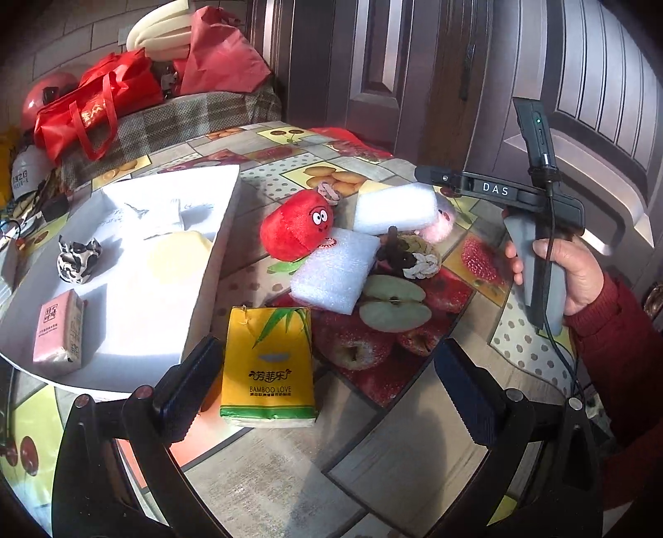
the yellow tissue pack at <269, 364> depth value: 0.13 metres
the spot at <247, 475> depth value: 0.10 metres
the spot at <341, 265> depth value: 0.20 metres
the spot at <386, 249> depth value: 0.23 metres
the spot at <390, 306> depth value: 0.20 metres
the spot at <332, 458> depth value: 0.12 metres
